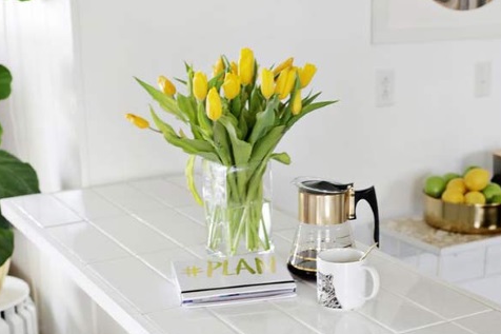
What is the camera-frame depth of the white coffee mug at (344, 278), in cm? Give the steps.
Edges: (347, 247), (347, 310)
Physical size parallel to the image plane ≈ 10.9 cm
Size in pixels = 310 − 247 = 63 px
Focal length ≈ 910 px
Distance = focal length × physical size / size in pixels = 910 × 10.9 / 63 = 157.4 cm
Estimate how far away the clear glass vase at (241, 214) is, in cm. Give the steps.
Edges: (236, 168), (236, 255)
Physical size parallel to the image plane ≈ 17.1 cm
Size in pixels = 255 − 168 = 87 px
Distance = focal length × physical size / size in pixels = 910 × 17.1 / 87 = 178.9 cm
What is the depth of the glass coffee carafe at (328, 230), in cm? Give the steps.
Edges: (314, 179), (314, 281)
Physical size parallel to the image plane ≈ 18.7 cm
Size in pixels = 281 − 179 = 102 px
Distance = focal length × physical size / size in pixels = 910 × 18.7 / 102 = 166.8 cm
